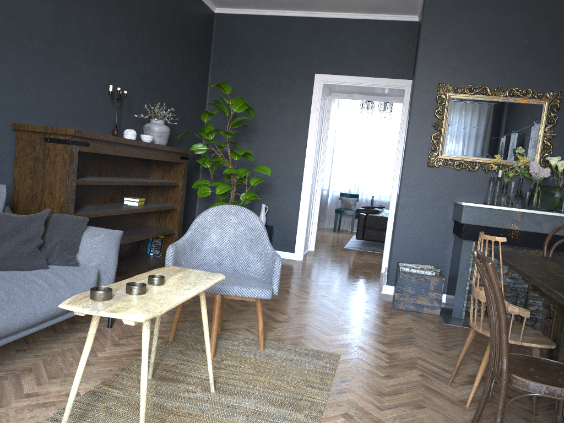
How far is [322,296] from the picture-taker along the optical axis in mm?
4354

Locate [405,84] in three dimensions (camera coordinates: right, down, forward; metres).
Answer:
(1.43, -1.56, 5.65)

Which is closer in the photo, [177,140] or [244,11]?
[177,140]

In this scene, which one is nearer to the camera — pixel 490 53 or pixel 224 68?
pixel 490 53

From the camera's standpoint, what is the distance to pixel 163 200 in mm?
4931

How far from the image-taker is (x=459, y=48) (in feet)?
14.7

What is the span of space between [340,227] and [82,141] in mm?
7748

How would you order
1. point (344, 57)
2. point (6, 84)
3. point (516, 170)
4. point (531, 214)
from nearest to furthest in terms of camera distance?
point (6, 84) < point (531, 214) < point (516, 170) < point (344, 57)

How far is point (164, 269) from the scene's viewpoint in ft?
7.25

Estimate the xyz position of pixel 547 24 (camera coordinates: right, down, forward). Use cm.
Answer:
(234, -172, 430)

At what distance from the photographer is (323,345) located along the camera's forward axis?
10.1ft

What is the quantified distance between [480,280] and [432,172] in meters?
1.09

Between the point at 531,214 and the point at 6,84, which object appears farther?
the point at 531,214

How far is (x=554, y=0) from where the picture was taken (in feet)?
14.0

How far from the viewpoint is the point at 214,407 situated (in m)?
2.10

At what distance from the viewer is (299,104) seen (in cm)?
597

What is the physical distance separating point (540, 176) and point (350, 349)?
91.3 inches

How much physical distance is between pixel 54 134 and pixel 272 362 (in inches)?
77.7

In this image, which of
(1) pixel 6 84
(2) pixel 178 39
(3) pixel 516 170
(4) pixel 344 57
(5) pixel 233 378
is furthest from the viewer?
(4) pixel 344 57

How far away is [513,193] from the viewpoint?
424cm

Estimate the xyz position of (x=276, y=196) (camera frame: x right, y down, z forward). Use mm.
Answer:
(-72, -280, 6106)

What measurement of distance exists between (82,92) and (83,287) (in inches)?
75.7

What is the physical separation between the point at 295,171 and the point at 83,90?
283 cm
